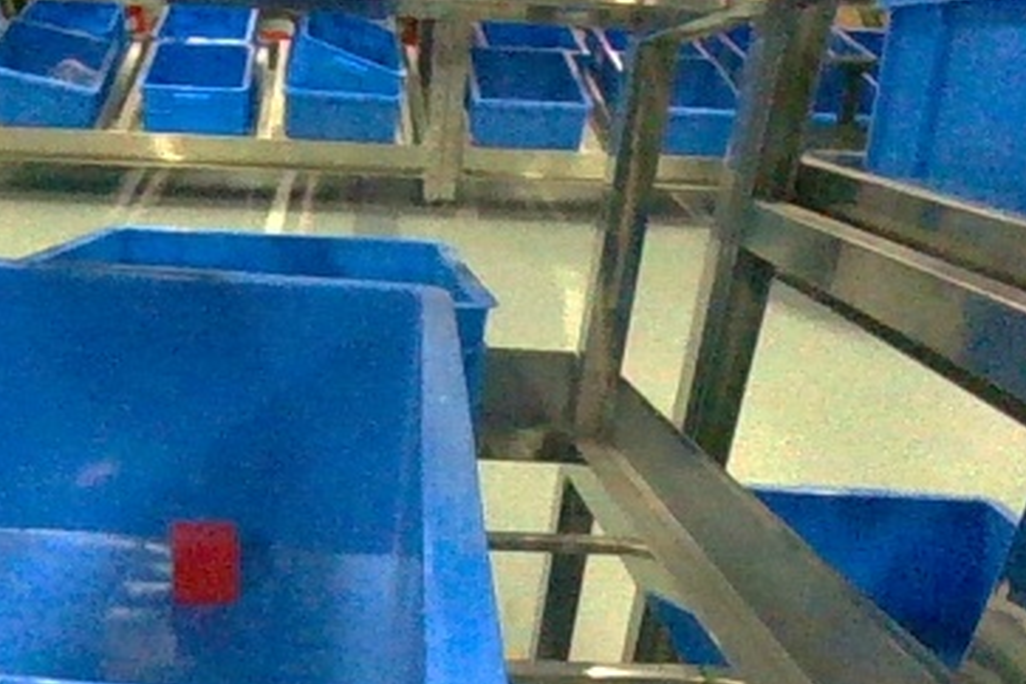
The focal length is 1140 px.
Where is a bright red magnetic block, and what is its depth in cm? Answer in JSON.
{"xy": [204, 546], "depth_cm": 62.6}
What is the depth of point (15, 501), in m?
0.706
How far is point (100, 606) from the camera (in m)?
0.630
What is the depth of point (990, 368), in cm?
60.9
